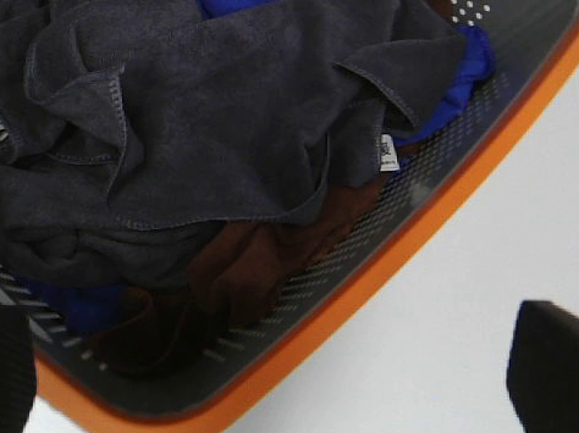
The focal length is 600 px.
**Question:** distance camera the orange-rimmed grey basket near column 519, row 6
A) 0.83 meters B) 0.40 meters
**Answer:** B) 0.40 meters

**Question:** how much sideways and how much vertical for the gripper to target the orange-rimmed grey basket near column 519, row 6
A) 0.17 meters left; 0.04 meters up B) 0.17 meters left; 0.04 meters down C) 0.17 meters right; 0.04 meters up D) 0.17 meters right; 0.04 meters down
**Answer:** C) 0.17 meters right; 0.04 meters up

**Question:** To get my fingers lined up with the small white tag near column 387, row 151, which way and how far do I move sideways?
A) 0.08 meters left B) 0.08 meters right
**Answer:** B) 0.08 meters right

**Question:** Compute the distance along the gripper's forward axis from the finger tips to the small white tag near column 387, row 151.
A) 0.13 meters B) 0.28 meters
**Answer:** B) 0.28 meters

